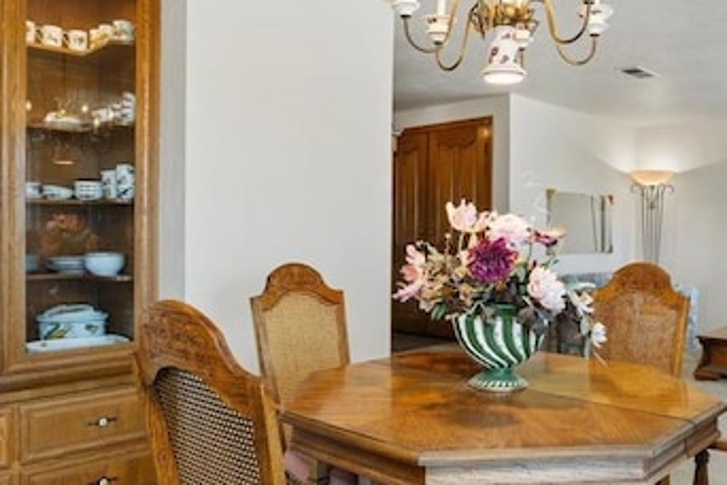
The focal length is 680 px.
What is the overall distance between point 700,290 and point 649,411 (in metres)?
6.12

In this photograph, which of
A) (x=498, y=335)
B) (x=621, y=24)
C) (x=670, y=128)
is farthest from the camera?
(x=670, y=128)

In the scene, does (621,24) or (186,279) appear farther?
(621,24)

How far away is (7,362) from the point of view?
282 cm

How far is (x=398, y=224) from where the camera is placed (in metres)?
6.98

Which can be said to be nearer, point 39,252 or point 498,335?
point 498,335

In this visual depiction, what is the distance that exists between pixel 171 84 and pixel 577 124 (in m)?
4.70

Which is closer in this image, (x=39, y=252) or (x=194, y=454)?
(x=194, y=454)

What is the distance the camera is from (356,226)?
3632mm

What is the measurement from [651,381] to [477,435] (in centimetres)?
79

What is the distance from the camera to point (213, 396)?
1232 millimetres

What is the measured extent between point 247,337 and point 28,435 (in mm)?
895

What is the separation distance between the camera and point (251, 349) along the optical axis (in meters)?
3.28

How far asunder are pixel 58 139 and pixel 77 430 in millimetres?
1193

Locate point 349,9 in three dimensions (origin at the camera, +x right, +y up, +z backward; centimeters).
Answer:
(-5, 120, -357)

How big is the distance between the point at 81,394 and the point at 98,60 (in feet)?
4.66

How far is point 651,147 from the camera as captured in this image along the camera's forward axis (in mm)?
7424

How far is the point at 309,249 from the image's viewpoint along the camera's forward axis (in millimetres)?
3445

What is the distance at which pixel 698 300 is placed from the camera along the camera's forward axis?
6855mm

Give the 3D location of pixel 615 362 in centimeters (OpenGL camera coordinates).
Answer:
(92, -44, -236)

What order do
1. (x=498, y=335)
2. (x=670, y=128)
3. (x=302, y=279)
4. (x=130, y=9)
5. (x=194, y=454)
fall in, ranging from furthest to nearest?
1. (x=670, y=128)
2. (x=130, y=9)
3. (x=302, y=279)
4. (x=498, y=335)
5. (x=194, y=454)

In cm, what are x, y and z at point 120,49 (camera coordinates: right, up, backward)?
(-103, 84, -319)

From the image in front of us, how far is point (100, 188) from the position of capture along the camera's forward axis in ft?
10.5
